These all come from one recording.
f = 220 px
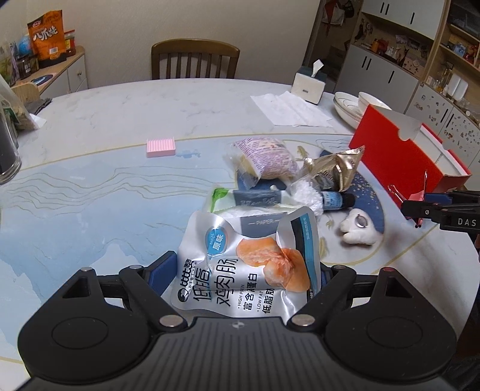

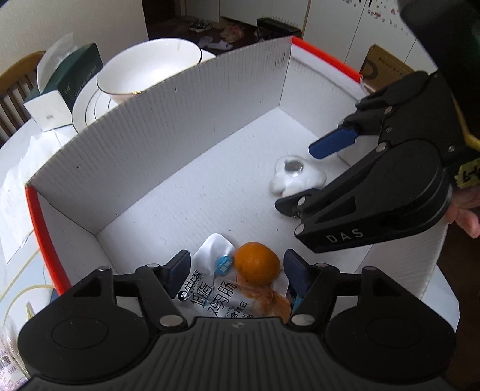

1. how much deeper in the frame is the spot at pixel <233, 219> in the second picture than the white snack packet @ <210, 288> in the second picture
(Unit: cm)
Approx. 4.5 cm
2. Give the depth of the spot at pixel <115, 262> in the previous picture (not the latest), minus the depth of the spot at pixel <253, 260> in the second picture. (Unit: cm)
4.8 cm
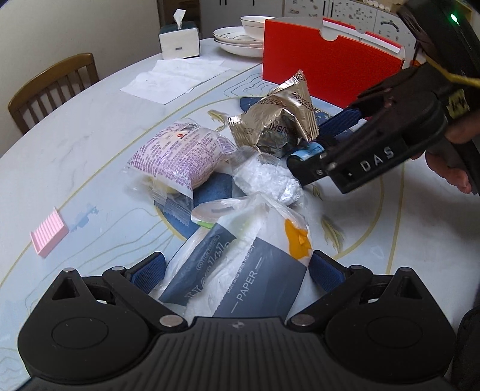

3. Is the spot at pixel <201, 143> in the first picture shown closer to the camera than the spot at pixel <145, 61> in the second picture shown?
No
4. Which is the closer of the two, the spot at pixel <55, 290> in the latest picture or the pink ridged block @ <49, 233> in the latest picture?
The spot at pixel <55, 290> in the latest picture
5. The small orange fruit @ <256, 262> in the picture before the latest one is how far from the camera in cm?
Approx. 14.3 cm
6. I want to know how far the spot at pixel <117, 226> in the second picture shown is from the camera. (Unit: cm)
Approx. 20.0 cm
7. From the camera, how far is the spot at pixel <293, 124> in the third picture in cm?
Approx. 18.2 cm
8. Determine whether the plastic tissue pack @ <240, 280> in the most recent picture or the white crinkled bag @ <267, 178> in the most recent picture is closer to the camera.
The plastic tissue pack
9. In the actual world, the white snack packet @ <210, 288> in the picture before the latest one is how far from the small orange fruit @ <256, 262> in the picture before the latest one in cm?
Approx. 5.0 cm
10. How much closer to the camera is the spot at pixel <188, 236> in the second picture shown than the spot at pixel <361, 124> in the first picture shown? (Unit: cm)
18.3 cm
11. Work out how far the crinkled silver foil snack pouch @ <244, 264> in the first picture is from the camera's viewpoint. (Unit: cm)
Approx. 12.5 cm
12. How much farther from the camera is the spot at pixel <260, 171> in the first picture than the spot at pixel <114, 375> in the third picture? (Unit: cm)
23.5 cm
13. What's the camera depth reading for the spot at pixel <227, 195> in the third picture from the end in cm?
Approx. 21.0 cm
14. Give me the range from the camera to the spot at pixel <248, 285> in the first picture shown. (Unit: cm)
Approx. 12.0 cm
